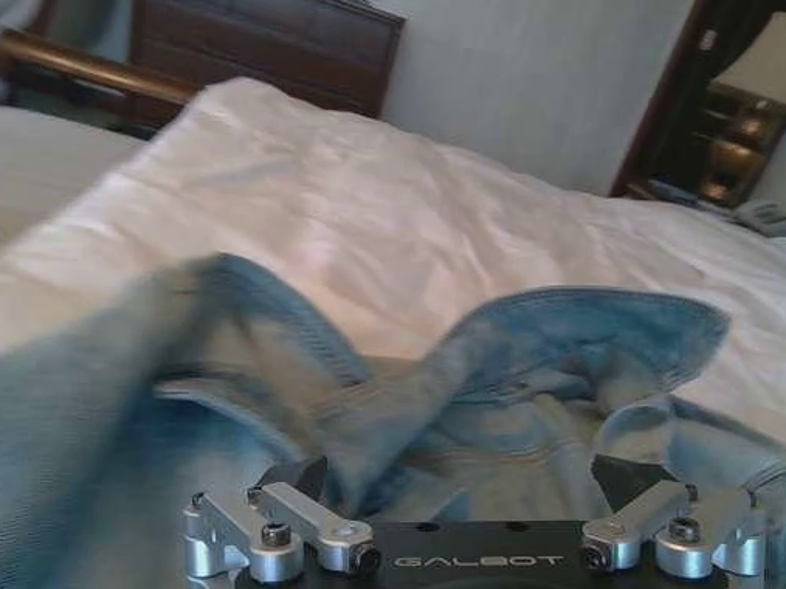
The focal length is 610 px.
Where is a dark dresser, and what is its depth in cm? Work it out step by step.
Location: (219, 17)
Edges: (137, 2), (395, 48)
Span in the image = √((395 - 137)² + (48 - 2)²) = 262 px
Real span ≈ 112.3 cm
Depth = focal length · real span / span in the image = 610 · 112.3 / 262 = 261.5 cm
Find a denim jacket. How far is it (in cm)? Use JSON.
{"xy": [72, 445], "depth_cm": 23.0}
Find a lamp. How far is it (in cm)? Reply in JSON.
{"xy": [777, 76], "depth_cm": 224.0}
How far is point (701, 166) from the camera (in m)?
3.602
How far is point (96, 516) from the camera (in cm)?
24.9
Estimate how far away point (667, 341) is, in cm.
49.3
